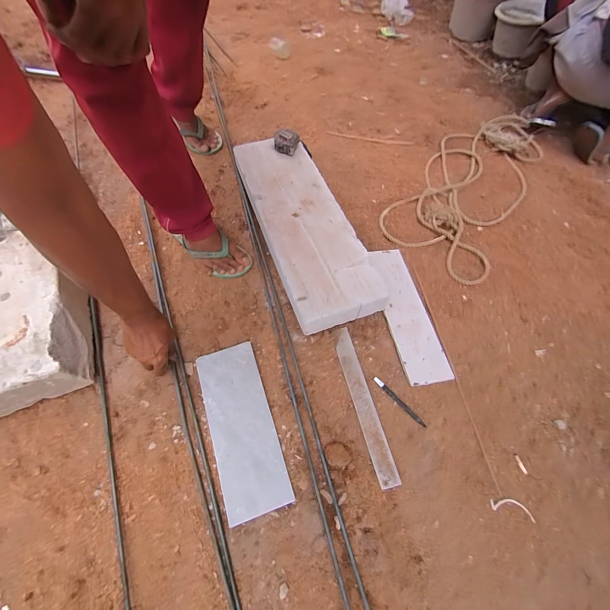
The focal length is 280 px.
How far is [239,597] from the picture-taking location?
0.45 metres

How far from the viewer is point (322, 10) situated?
1598mm

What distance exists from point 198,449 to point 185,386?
0.12 meters

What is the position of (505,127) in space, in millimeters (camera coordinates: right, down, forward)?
(811, -720, 1142)

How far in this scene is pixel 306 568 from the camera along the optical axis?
1.523ft

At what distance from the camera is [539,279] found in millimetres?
771

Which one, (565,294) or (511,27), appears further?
(511,27)

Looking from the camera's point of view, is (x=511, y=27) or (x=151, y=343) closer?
(x=151, y=343)

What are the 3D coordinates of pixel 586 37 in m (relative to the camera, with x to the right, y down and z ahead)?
(0.853, -0.810, 0.854)

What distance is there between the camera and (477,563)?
48.3 centimetres

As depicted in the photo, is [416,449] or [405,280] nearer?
[416,449]

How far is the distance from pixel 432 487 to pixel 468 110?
1391 mm

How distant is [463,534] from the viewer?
49.9cm

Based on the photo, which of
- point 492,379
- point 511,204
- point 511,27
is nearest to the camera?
point 492,379

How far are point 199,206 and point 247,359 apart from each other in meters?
0.35

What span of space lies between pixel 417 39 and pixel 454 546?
6.733 ft

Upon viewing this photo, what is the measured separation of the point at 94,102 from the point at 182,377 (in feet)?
1.53

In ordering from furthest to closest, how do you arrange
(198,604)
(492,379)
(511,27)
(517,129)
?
(511,27), (517,129), (492,379), (198,604)

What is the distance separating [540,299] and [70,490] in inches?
43.51

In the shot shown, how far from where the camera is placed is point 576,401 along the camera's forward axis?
639 mm

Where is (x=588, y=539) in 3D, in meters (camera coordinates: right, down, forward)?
(0.515, 0.427, 0.513)

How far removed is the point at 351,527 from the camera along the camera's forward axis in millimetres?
493

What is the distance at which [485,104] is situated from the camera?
1.17m
